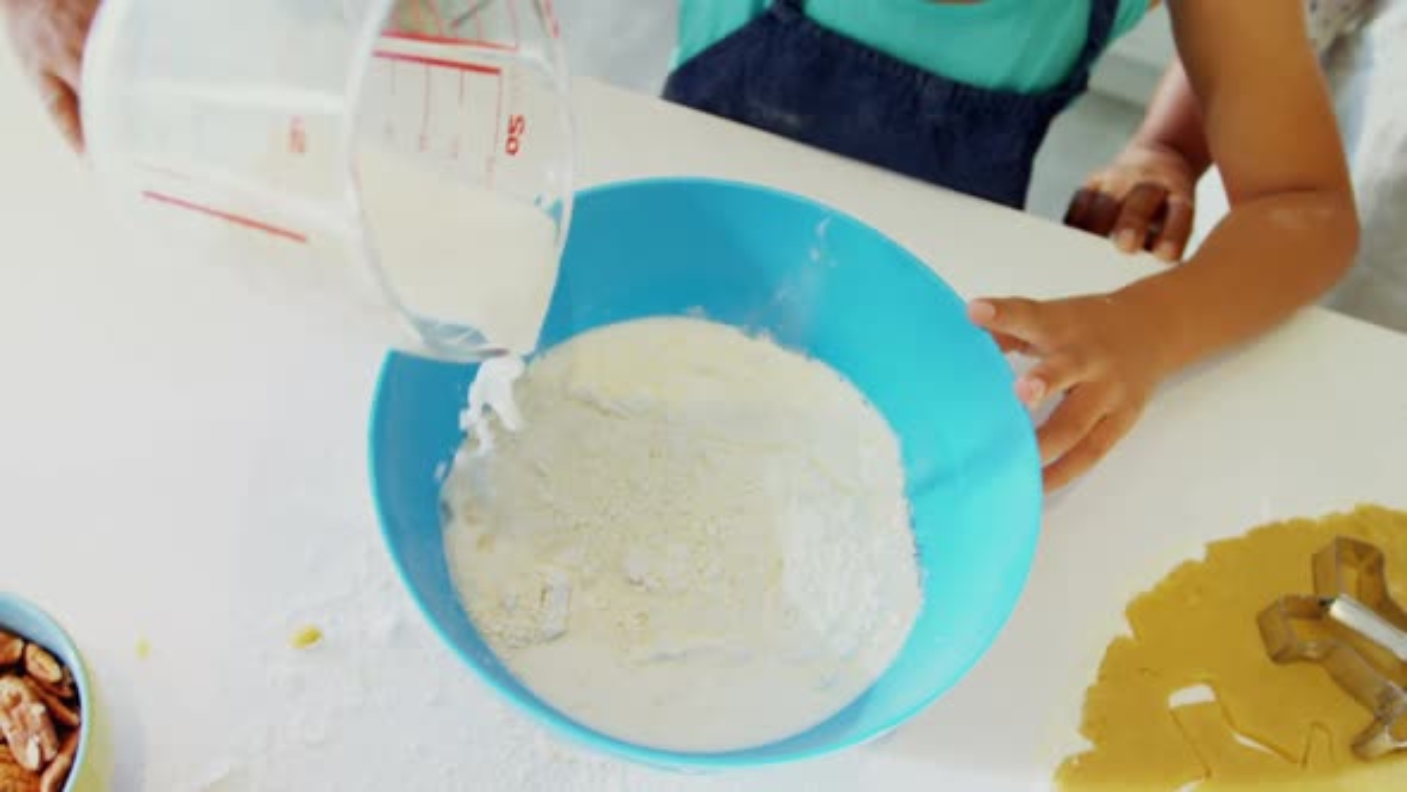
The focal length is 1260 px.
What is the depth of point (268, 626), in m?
0.449
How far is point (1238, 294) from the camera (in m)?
0.542
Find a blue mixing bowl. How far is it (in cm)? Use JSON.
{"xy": [814, 318], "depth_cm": 53.1}
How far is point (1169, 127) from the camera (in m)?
0.748
